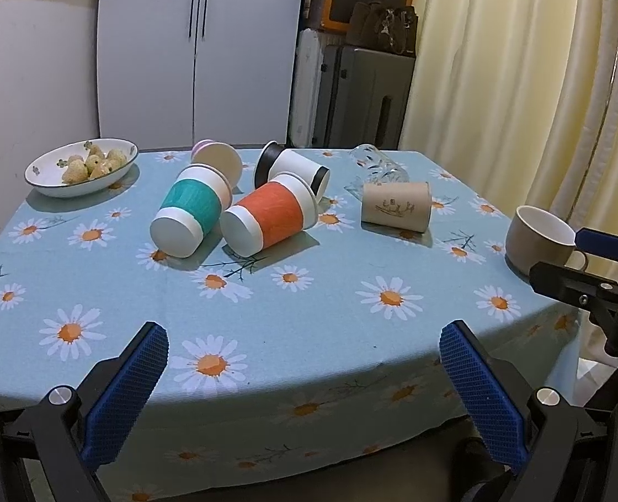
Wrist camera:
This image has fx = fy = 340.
closer one (the point at (457, 187), the point at (266, 454)):
The point at (266, 454)
the point at (238, 302) camera distance:
0.31 metres
farther from viewpoint the point at (187, 288) vs the point at (450, 67):
The point at (450, 67)
